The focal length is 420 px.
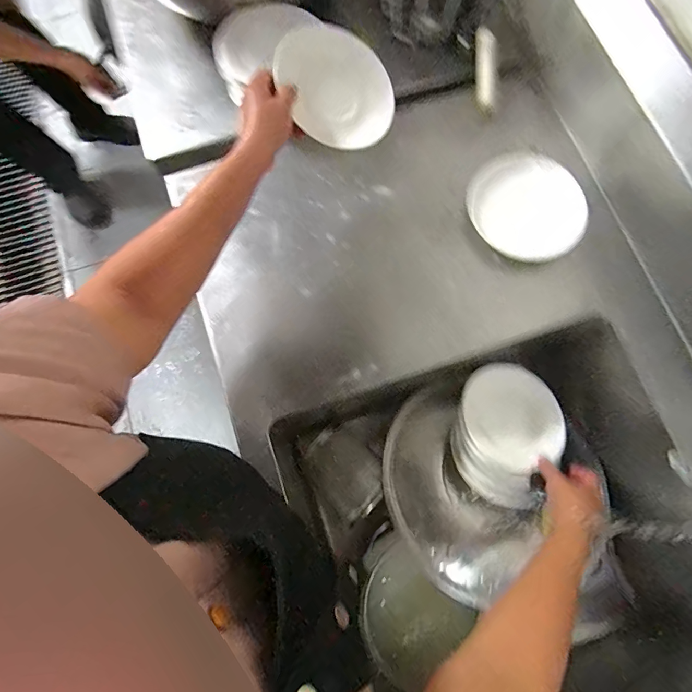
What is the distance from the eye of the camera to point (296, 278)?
0.561 meters

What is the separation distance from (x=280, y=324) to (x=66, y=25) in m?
2.123

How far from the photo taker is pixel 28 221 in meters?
1.572

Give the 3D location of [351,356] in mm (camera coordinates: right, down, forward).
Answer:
(7, 14, 555)

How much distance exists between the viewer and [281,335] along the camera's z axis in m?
0.547

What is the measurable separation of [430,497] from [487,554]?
0.138 meters

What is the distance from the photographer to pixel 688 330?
0.520 meters

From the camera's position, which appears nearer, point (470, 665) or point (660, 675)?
point (470, 665)

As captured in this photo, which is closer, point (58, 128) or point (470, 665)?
point (470, 665)

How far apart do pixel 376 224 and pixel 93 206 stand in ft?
5.180

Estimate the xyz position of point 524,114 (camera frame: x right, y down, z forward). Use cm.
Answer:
(27.8, -36.2, 65.4)

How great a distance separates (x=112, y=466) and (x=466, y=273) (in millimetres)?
479

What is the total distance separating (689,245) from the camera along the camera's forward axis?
1.686ft

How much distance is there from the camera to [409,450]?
63.8 centimetres

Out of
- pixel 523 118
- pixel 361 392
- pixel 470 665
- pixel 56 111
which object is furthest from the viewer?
pixel 56 111

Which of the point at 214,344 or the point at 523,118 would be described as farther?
the point at 523,118

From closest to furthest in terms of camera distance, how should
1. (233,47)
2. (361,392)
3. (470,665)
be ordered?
(470,665) < (361,392) < (233,47)

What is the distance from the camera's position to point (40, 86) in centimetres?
147.0

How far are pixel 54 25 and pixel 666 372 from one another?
2.487m

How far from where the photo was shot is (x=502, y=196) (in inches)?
22.10

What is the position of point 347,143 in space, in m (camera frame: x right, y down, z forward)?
(0.002, -0.242, 0.503)

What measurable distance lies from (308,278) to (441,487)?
356mm

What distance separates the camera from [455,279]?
575mm
